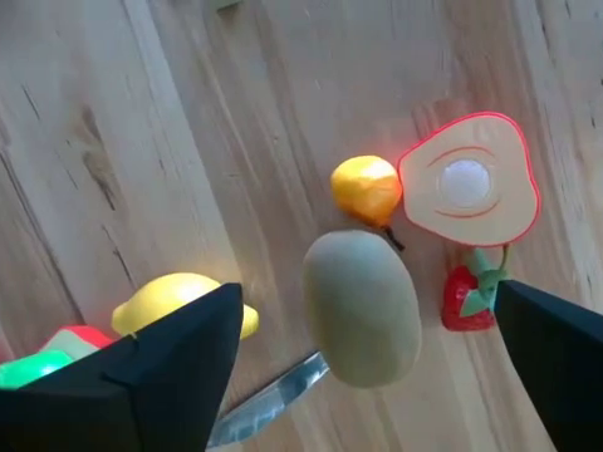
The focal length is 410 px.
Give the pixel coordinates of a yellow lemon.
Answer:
[173,303]

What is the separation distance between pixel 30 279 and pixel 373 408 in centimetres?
19.1

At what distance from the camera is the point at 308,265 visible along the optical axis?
17.2 cm

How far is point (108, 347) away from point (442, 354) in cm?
17.6

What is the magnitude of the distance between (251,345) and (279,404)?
3.5 cm

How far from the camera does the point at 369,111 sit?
0.636ft

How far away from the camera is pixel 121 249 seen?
0.704 feet

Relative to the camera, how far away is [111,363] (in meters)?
0.07

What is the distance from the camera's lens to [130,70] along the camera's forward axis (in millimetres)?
203

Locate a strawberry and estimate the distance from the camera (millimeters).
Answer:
(466, 301), 172 millimeters

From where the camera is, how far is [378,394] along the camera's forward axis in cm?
21.1

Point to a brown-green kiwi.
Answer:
(363,313)

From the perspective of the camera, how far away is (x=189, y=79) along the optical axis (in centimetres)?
20.1

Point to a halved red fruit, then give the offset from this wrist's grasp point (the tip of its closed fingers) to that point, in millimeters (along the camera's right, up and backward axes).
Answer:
[472, 182], offset (52, 37, -58)

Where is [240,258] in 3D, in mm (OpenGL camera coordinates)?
(-30, -16, -209)

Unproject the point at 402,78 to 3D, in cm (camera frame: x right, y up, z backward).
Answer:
(4.8, 7.0, -19.0)

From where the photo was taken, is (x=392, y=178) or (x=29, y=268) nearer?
(x=392, y=178)

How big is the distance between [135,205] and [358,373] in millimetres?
135

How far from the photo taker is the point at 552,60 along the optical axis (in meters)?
0.18

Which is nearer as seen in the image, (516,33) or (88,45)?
(516,33)

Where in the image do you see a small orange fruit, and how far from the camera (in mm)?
[364,186], 174 mm

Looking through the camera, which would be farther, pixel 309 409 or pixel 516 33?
pixel 309 409
